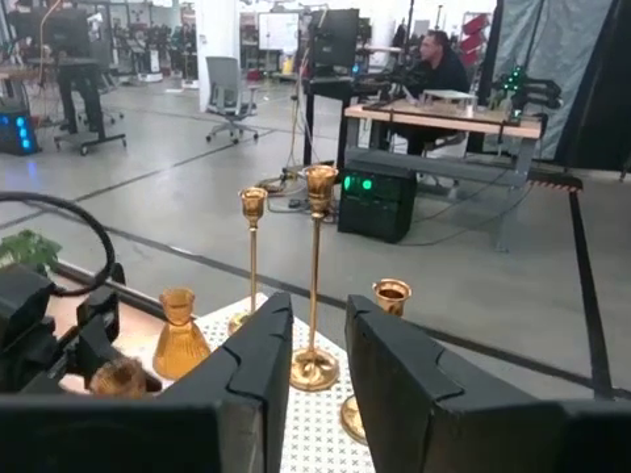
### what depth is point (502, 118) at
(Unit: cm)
I'd estimate 270 cm.

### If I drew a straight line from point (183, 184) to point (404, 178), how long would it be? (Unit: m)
~1.94 m

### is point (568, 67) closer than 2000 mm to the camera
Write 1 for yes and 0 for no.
0

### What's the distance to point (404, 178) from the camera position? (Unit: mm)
Maybe 2759 mm.

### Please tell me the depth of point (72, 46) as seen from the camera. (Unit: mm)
Looks like 4107 mm.

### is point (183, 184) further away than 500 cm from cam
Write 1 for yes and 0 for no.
0

